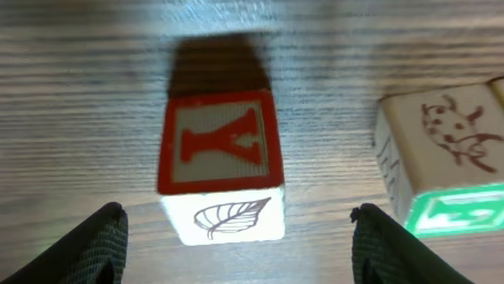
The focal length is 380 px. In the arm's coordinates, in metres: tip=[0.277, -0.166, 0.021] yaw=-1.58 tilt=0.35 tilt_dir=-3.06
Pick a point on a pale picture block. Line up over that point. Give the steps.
Pale picture block: at (463, 171)
Where the gripper would land: (231, 223)
Gap right in the image ≈ 0.055 m
Gap up in the image ≈ 0.015 m
Image right, in the arm's axes = (cos(yaw), sin(yaw)) = (cos(-1.58), sin(-1.58)) = (-0.009, -1.000)
Image up, in the arm's axes = (-sin(yaw), cos(yaw)) = (1.000, -0.009)
Move = gap right × image right + gap up × image up = 0.055 × (-0.009, -1.000) + 0.015 × (1.000, -0.009) = (0.015, -0.055) m
Target = tip + move = (0.277, -0.166) + (0.015, -0.055) = (0.292, -0.221) m
Distance to move = √(0.015² + (-0.055)²) = 0.057 m
Lined up to begin with (within 0.02 m)? 0.057 ≥ 0.02, so no
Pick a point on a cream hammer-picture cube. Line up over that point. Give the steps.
Cream hammer-picture cube: at (219, 177)
Where the gripper would land: (231, 223)
Gap right in the image ≈ -0.003 m
Gap up in the image ≈ 0.017 m
Image right, in the arm's axes = (cos(yaw), sin(yaw)) = (cos(-1.58), sin(-1.58)) = (-0.009, -1.000)
Image up, in the arm's axes = (-sin(yaw), cos(yaw)) = (1.000, -0.009)
Move = gap right × image right + gap up × image up = -0.003 × (-0.009, -1.000) + 0.017 × (1.000, -0.009) = (0.017, 0.003) m
Target = tip + move = (0.277, -0.166) + (0.017, 0.003) = (0.294, -0.163) m
Distance to move = √(0.017² + 0.003²) = 0.017 m
Lined up to begin with (within 0.02 m)? 0.017 < 0.02, so yes
